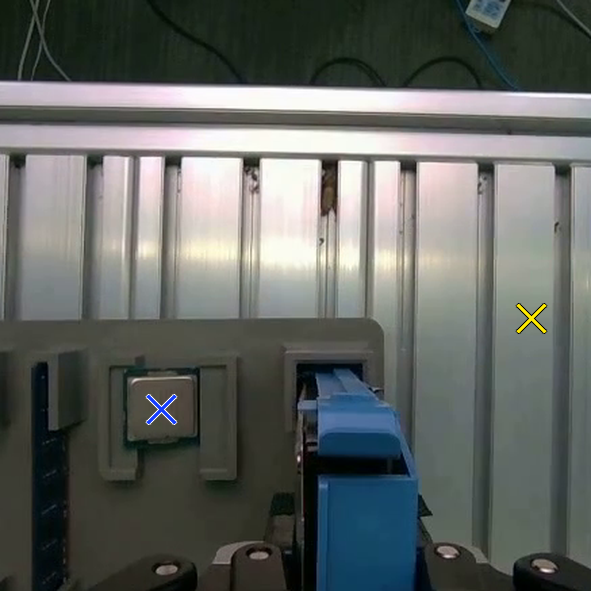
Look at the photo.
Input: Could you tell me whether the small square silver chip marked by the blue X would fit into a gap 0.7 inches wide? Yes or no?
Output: No
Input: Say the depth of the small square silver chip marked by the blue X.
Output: 9.9 inches
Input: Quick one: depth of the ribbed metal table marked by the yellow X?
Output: 10.7 inches
